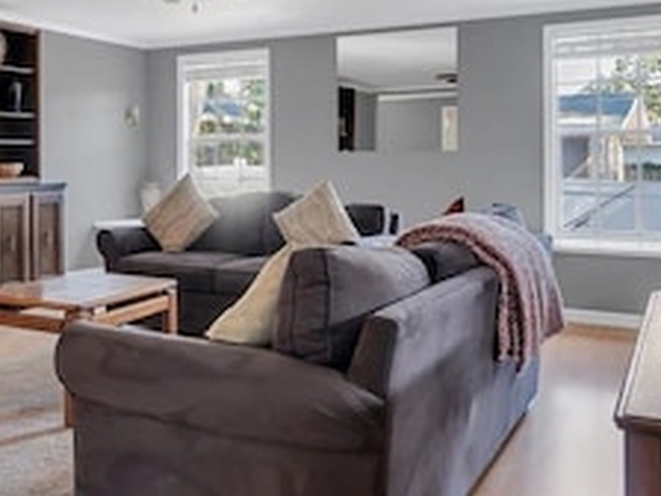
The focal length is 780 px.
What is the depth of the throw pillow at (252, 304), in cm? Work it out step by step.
Opposite edges: (294, 247), (213, 341)
Real size ~ 34.4 cm
Apparent size = sqrt((294 - 213)**2 + (341 - 247)**2) = 124 px
Depth = focal length * real size / apparent size = 780 * 34.4 / 124 = 216.4 cm
